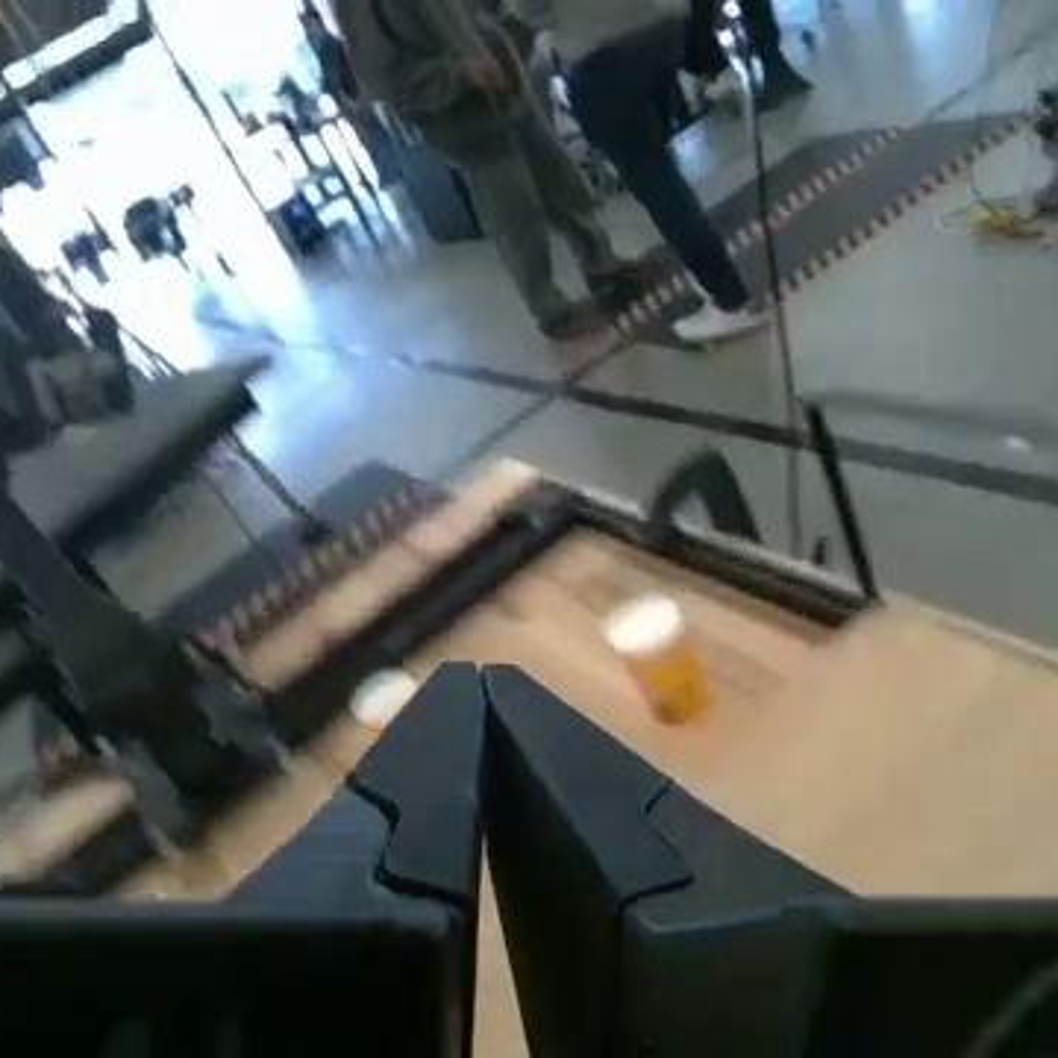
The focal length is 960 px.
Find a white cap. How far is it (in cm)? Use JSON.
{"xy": [648, 621], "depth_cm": 56.4}
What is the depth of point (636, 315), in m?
3.398
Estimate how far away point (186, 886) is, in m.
0.683
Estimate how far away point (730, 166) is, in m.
4.157
